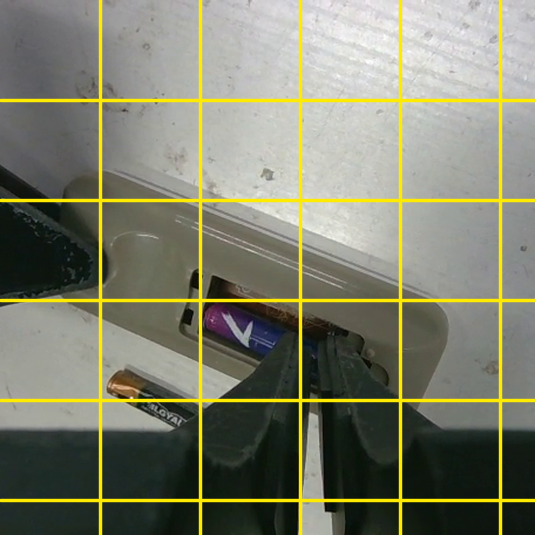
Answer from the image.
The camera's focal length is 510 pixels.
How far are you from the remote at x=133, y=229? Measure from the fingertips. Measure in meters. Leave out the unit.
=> 0.066
